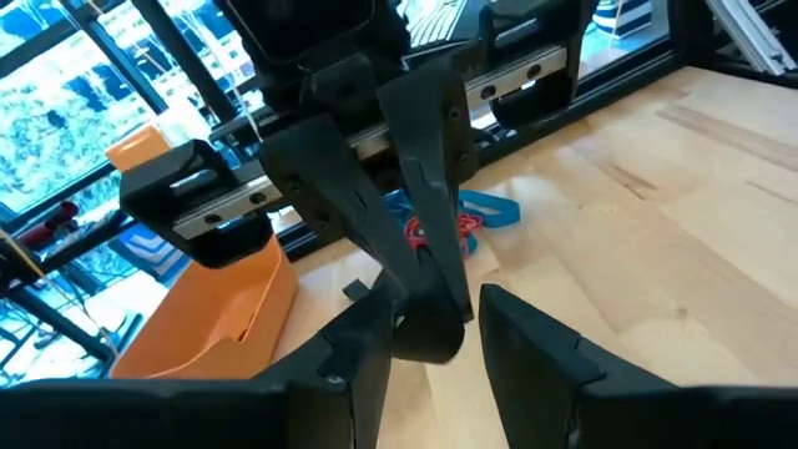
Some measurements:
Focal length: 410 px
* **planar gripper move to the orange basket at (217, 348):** left: 17.7 centimeters, then down: 16.9 centimeters
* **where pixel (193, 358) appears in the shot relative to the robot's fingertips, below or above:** below
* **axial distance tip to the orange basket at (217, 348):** 20.4 centimeters
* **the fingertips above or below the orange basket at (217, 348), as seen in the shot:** above
